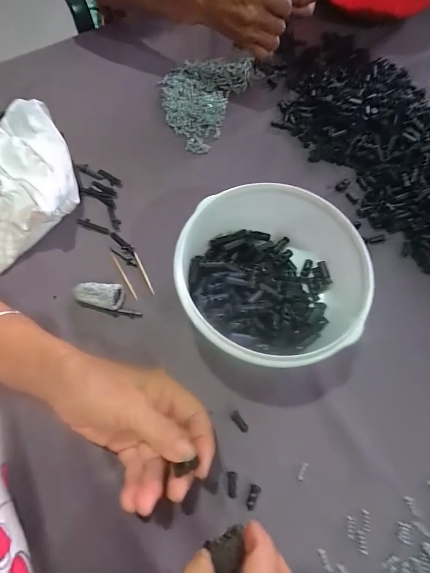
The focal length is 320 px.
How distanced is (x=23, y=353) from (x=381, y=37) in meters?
0.65

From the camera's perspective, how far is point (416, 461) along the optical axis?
0.945ft

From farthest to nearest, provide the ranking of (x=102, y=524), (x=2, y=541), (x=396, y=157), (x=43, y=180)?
(x=396, y=157) > (x=43, y=180) > (x=102, y=524) > (x=2, y=541)

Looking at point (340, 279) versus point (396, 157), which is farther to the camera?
point (396, 157)

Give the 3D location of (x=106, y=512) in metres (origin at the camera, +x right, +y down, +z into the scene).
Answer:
(-0.085, 0.176, 0.270)

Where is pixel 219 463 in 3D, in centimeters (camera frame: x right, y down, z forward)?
(0.4, 14.6, 28.4)

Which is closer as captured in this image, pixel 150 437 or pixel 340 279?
pixel 150 437

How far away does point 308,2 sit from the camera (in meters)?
0.39

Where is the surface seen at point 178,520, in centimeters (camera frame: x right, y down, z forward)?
(-2.9, 18.0, 26.8)

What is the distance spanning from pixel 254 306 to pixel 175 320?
8.6 centimetres

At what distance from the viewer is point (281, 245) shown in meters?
0.34

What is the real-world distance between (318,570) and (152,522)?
0.424 ft

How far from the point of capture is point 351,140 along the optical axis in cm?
38.6

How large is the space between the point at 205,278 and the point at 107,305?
10.0 centimetres

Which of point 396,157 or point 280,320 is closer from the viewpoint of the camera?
point 280,320

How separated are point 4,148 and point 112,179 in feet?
0.37

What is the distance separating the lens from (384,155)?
1.245 ft

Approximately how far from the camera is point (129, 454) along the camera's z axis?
0.865 feet

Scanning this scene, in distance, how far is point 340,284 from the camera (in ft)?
1.10

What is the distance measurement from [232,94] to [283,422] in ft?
1.37

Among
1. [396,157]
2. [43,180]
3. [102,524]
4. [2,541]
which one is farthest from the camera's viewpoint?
[396,157]

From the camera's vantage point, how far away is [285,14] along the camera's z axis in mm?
349

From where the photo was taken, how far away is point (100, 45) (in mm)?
460
